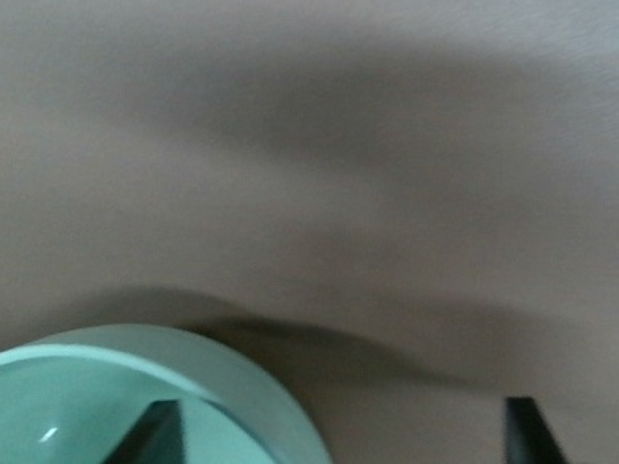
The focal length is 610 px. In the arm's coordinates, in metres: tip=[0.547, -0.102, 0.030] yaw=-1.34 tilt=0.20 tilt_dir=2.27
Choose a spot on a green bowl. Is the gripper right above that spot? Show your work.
Green bowl: pixel (26, 420)
Spot straight below the gripper: (371, 351)
Gap right in the picture ≈ -0.117 m
Gap up in the picture ≈ -0.026 m
Picture right, in the arm's axes = (cos(yaw), sin(yaw)) = (cos(-1.34), sin(-1.34)) = (0.229, -0.973)
Picture up, in the arm's axes = (-sin(yaw), cos(yaw)) = (0.973, 0.229)
Move = gap right * picture right + gap up * picture up = -0.117 * (0.229, -0.973) + (-0.026) * (0.973, 0.229) = (-0.052, 0.108) m
New position = tip + move = (0.547, -0.102) + (-0.052, 0.108) = (0.495, 0.006) m
Length of the move = sqrt((-0.052)^2 + 0.108^2) = 0.120 m
Lined up (within 0.02 m)? 0.120 >= 0.02, so no
